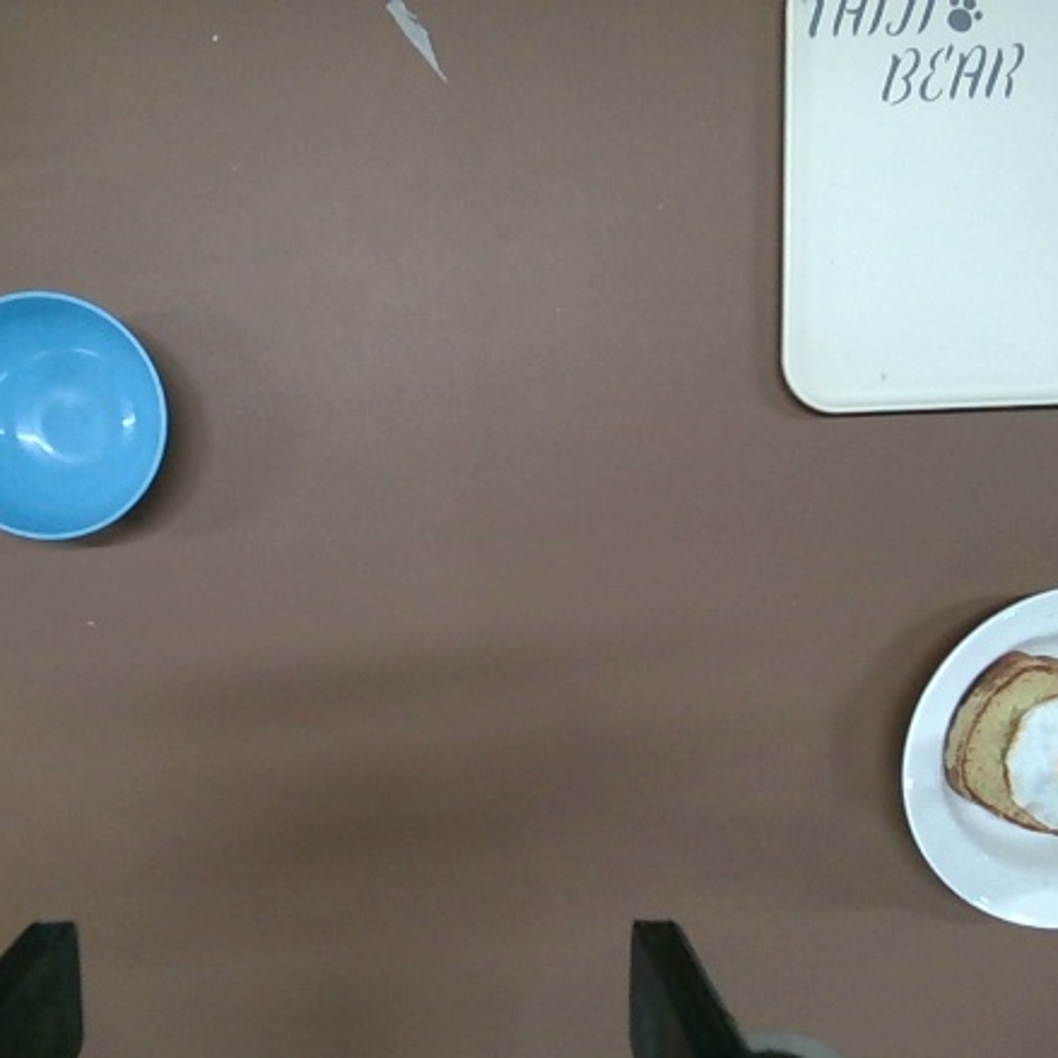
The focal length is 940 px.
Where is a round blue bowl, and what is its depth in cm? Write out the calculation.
Position in the image: (42, 396)
Edges: (44, 292), (44, 538)
Size in pixels = 538 − 292 = 246 px
Actual size ≈ 13.6 cm
Depth = focal length × actual size / size in pixels = 940 × 13.6 / 246 = 52.0 cm
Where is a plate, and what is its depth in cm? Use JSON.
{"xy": [1027, 878], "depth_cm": 59.4}
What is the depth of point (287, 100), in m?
0.54
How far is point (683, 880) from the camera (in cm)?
61.1
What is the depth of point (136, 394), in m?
0.54
